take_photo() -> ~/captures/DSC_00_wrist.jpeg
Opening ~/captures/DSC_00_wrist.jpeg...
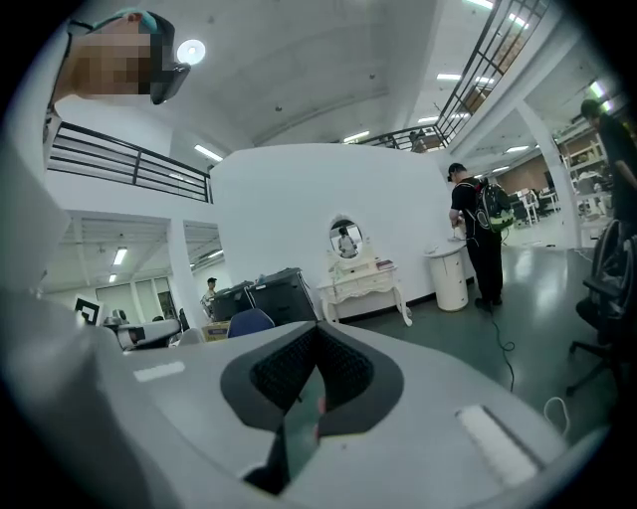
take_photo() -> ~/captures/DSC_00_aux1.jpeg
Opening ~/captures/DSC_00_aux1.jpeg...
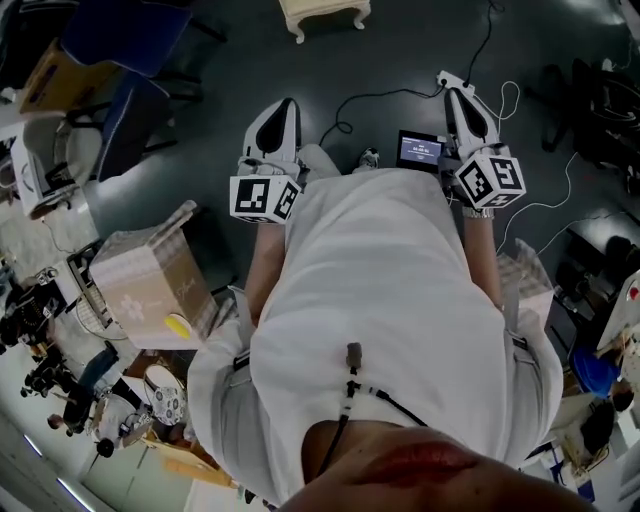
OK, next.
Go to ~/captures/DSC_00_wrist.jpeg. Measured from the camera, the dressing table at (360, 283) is 1.69 meters away.
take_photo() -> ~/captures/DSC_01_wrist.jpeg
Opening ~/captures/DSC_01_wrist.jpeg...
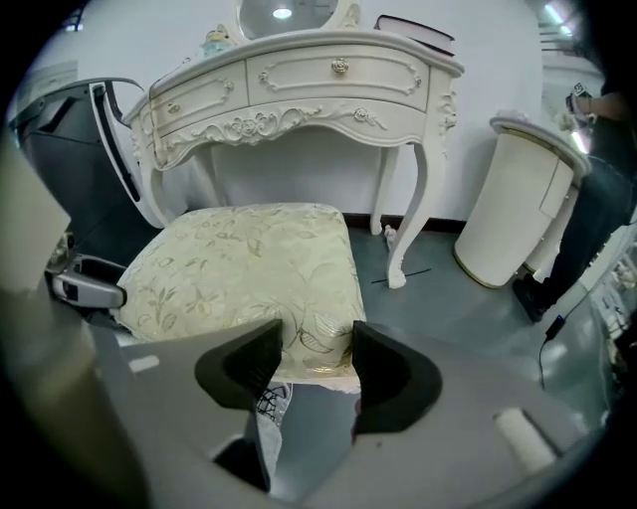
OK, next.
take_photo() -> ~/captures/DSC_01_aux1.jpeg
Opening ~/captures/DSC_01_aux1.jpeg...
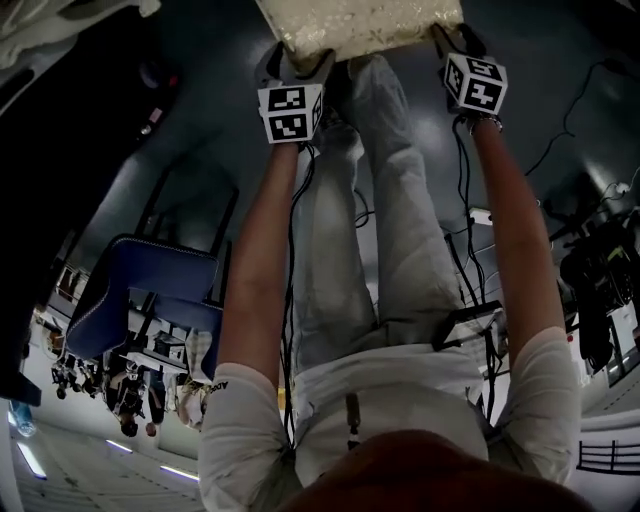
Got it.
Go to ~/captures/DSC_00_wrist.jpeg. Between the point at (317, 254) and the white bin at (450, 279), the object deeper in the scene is the point at (317, 254).
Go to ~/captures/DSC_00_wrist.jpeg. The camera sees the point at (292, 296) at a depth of 1.52 meters.
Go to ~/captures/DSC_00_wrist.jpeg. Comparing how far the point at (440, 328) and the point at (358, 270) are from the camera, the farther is the point at (358, 270).
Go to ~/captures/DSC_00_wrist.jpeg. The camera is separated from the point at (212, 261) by 4.48 meters.
